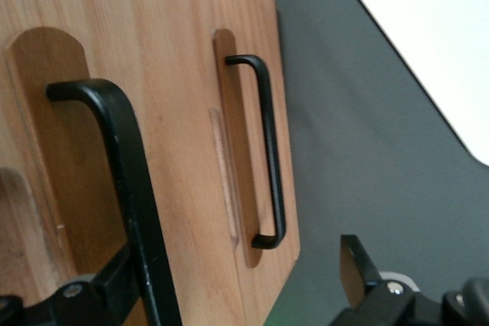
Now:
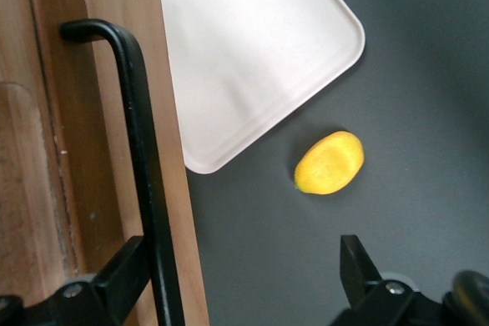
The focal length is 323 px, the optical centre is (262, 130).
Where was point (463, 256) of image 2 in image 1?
out of view
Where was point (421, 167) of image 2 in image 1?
out of view
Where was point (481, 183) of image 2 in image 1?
out of view
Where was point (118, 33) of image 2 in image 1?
moved
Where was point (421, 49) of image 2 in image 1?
out of view
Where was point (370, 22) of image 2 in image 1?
out of view
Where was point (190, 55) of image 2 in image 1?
out of view
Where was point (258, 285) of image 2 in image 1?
out of view
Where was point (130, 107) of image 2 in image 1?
moved
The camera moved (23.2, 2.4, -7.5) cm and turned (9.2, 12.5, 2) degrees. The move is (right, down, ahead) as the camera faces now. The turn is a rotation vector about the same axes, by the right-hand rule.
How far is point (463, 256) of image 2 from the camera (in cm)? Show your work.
Match in image 1: out of view, so can't triangulate
Depth ≈ 36.3 cm
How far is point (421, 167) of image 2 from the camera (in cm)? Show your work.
Match in image 1: out of view, so can't triangulate
Depth ≈ 36.2 cm
